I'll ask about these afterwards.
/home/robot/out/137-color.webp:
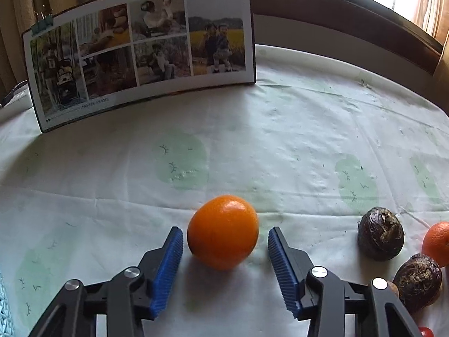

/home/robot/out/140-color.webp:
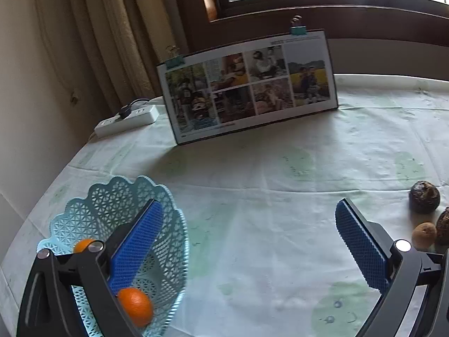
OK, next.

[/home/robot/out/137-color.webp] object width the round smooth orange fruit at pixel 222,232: 1.6 inches
